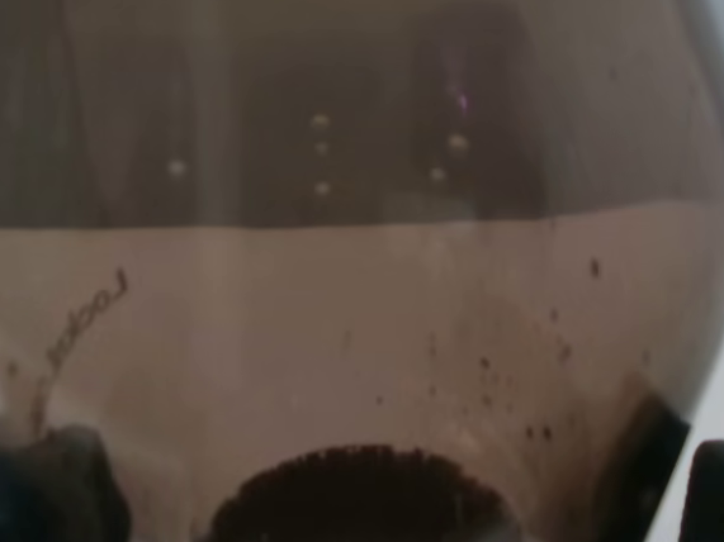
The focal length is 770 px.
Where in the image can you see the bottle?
(355, 284)

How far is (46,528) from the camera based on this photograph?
10.2cm

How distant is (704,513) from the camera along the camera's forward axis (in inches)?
4.19

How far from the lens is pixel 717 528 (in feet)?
0.34

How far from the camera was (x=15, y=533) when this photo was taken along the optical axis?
94 millimetres

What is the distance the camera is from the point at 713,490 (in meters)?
0.10

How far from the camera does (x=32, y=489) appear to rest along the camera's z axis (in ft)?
0.33
